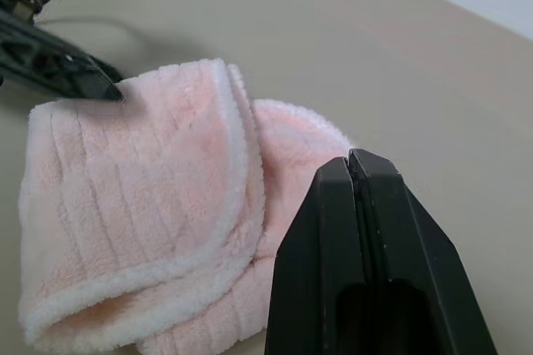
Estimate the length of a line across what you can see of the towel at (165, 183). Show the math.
Actual span: about 14.7 cm
Endpoints: (84, 352), (223, 63)
Span in the image = sqrt((223 - 84)^2 + (352 - 63)^2) = 321 px
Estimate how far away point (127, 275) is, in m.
0.13
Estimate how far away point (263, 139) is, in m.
0.18
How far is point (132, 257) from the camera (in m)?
0.14
